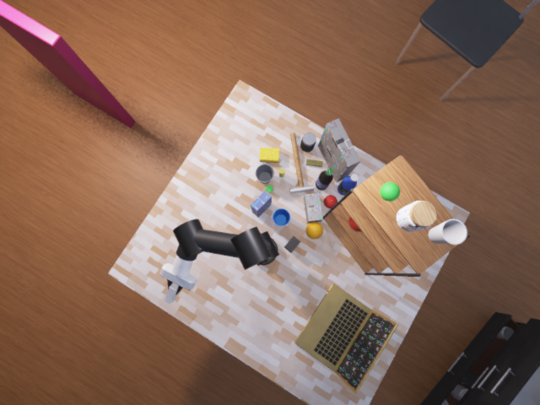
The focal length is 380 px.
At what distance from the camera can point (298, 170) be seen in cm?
178.8

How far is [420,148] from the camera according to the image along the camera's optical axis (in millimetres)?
2475

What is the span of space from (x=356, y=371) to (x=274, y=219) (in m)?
0.705

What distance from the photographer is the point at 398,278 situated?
1.729 metres

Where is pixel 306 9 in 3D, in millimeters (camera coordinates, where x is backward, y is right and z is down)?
(-2645, 252, -1325)

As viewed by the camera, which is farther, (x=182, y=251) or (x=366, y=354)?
(x=366, y=354)

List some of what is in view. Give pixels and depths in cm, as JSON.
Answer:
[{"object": "bottle", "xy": [348, 184], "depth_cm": 163.4}, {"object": "cup", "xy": [450, 231], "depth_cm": 110.3}, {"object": "laptop", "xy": [346, 336], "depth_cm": 167.0}]

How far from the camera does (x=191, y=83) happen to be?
100.16 inches

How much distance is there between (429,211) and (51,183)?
7.474ft

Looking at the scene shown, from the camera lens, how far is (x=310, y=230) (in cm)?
169.7

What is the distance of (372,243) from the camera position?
1338 mm

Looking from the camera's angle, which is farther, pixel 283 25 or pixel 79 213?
pixel 283 25

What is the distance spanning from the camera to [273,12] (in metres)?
2.640

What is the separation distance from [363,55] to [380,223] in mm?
1809

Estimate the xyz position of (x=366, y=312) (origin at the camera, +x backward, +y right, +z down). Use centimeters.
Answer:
(-168.9, 42.4, 48.4)

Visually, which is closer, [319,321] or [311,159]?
[319,321]

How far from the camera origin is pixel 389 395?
221.2 cm

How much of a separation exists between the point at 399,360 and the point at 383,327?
0.855 metres
